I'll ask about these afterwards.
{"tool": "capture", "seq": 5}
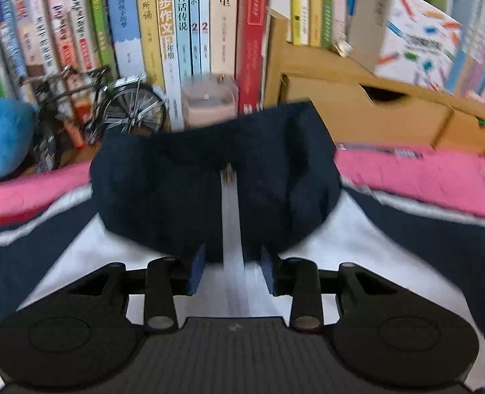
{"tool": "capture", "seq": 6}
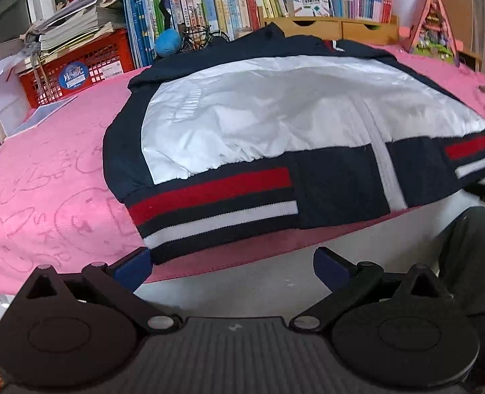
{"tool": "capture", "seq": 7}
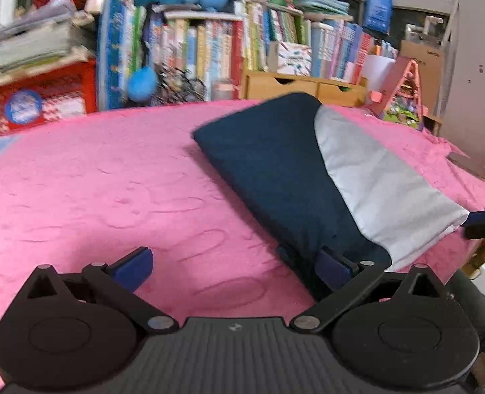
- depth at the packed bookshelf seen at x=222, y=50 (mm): 547
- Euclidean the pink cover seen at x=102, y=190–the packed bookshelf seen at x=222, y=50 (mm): 494
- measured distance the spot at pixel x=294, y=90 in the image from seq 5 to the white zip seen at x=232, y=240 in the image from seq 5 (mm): 127
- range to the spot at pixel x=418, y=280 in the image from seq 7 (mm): 73
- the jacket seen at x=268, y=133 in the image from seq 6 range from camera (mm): 154
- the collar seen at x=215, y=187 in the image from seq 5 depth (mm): 171
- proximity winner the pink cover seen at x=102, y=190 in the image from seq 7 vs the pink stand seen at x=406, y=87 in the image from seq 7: pink cover
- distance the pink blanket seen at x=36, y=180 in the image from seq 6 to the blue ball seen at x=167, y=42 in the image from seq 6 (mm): 479
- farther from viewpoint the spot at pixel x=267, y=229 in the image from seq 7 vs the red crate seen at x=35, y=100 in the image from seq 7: red crate seen at x=35, y=100 in the image from seq 7
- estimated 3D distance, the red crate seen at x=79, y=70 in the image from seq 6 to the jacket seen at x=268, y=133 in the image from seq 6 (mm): 641
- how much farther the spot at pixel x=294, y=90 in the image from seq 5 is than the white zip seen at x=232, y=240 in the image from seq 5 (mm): 31
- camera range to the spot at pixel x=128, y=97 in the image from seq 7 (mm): 462
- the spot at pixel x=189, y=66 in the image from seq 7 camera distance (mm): 546
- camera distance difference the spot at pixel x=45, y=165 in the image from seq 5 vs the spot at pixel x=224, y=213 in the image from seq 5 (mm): 27
